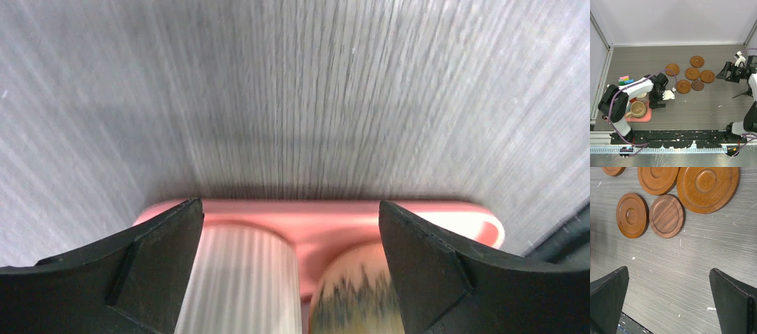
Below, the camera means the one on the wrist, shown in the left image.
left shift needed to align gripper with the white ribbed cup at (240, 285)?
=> yes
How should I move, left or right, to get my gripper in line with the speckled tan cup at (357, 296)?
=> right
